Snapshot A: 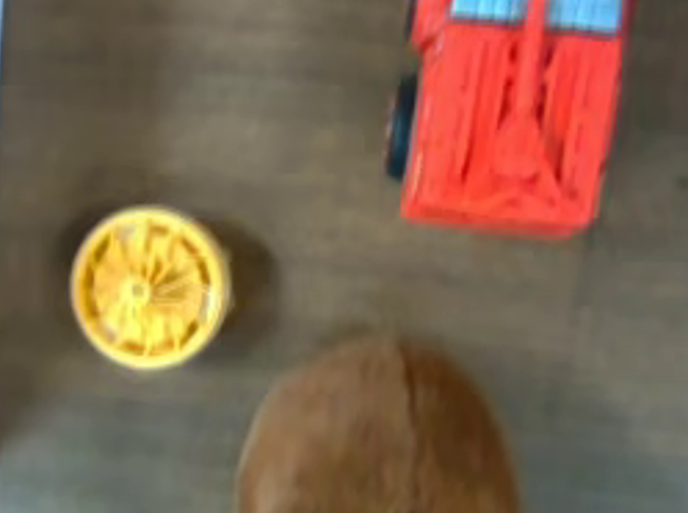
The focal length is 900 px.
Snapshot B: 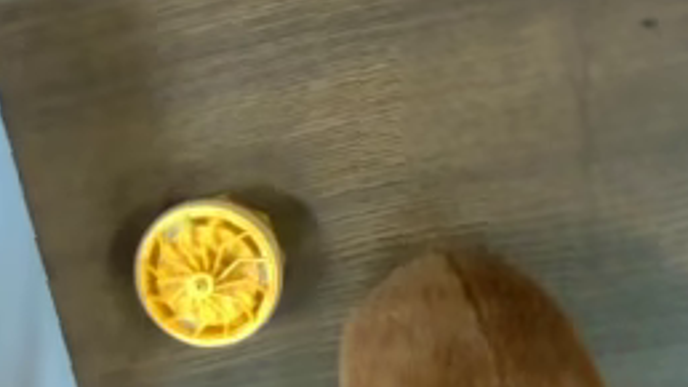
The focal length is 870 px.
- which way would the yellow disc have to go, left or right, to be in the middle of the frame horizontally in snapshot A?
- Right.
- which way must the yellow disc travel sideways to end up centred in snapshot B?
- Right.
